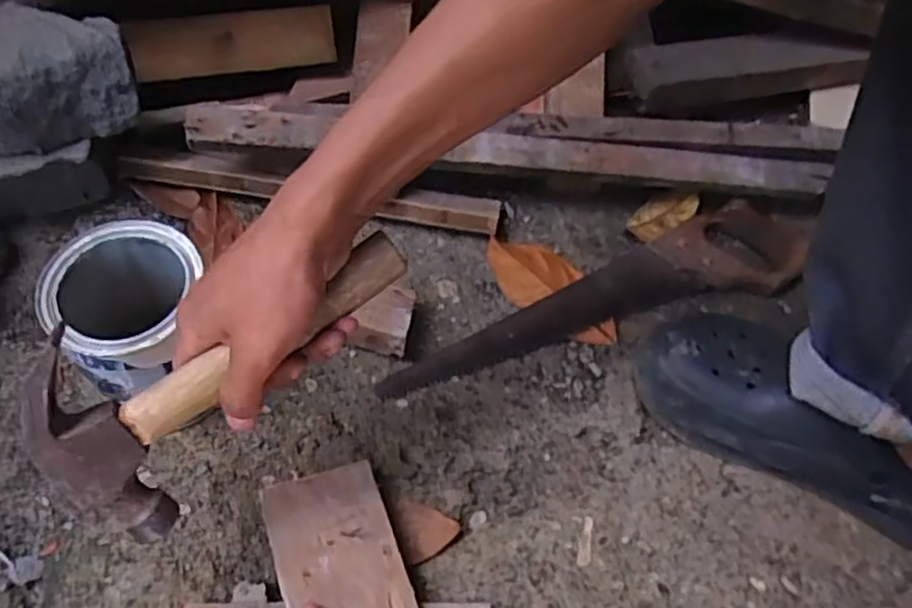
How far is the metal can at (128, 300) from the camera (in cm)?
53.4
